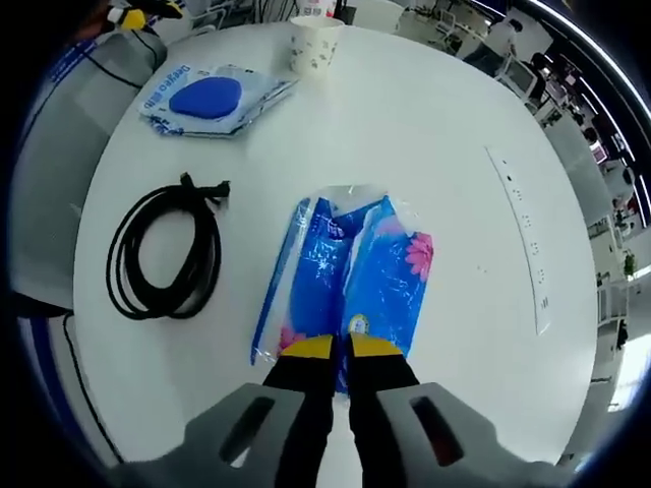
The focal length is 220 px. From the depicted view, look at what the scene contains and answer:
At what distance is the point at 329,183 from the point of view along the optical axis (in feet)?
0.587

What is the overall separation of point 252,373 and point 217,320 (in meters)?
0.045

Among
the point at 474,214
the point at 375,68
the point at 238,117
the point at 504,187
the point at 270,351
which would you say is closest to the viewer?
the point at 270,351

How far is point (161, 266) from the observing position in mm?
131

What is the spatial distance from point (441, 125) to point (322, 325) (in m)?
0.289

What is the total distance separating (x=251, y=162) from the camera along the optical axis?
17.4cm

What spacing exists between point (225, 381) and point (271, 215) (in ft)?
0.438

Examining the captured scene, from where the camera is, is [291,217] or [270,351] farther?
[291,217]

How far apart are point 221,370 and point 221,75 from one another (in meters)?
0.326

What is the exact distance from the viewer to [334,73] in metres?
0.243

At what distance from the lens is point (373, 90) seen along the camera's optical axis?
242 mm

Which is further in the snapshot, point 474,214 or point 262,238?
point 474,214

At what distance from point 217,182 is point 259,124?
77 mm

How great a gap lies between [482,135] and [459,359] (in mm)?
333

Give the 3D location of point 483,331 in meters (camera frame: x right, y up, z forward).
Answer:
(0.147, -0.093, 0.160)

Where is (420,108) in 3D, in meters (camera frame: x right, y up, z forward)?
(0.122, 0.185, 0.248)

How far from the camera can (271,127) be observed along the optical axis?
19.0 centimetres

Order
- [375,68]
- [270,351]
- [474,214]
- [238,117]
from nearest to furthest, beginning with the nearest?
[270,351]
[238,117]
[474,214]
[375,68]

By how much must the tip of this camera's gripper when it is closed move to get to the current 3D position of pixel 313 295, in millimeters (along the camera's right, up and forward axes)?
(-24, 19, 6)

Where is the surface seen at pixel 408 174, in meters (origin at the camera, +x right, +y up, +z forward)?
(0.073, 0.063, 0.199)

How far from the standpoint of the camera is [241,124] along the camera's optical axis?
0.521 ft

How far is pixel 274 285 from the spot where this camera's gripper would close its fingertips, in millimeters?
59

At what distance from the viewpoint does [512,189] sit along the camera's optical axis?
0.779 ft

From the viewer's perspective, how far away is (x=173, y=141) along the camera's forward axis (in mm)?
168

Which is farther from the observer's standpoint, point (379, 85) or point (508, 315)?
point (379, 85)

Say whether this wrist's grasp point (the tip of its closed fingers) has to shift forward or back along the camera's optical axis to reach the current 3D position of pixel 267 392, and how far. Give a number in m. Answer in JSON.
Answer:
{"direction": "back", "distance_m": 0.073}

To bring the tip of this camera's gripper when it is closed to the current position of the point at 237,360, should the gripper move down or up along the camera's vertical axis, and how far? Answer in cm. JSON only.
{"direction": "down", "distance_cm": 3.1}
